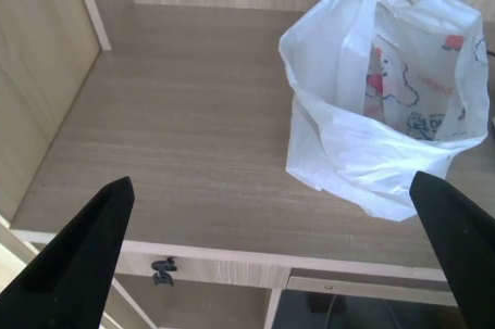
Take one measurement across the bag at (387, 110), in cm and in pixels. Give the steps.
Actual size ≈ 20.3 cm
Edges: (293, 110), (487, 110)
Size in the image = 487 − 293 = 194 px
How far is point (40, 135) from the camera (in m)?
0.43
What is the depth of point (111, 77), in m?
0.52
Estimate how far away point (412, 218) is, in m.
0.40
